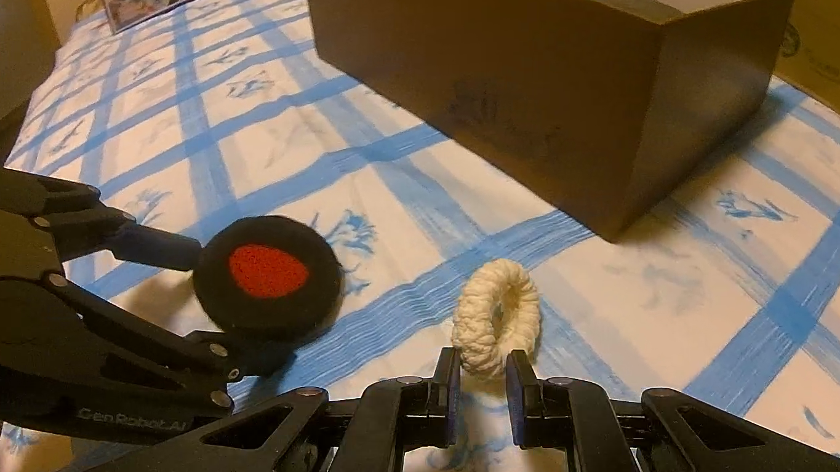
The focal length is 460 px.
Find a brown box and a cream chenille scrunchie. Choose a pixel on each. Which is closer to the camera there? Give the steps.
Brown box: at (598, 103), depth ≈ 18.9 cm
Cream chenille scrunchie: at (495, 320), depth ≈ 15.7 cm
Compare the depths: 15.7 < 18.9
Closer to the camera: cream chenille scrunchie
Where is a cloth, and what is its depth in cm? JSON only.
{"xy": [799, 287], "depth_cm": 20.8}
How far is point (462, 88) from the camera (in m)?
0.256
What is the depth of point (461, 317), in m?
0.149
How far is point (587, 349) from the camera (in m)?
0.189
